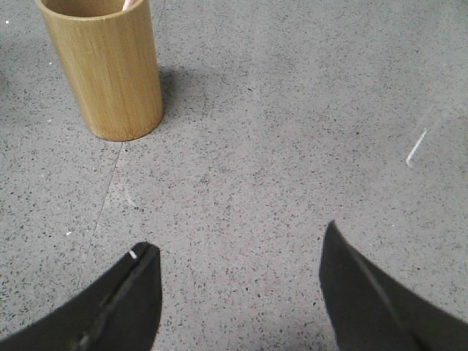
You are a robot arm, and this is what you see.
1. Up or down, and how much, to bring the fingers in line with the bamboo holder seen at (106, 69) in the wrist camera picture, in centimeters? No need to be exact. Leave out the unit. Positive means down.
-4
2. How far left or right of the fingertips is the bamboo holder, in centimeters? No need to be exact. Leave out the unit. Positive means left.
10
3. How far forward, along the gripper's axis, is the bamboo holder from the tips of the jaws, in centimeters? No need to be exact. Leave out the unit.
20
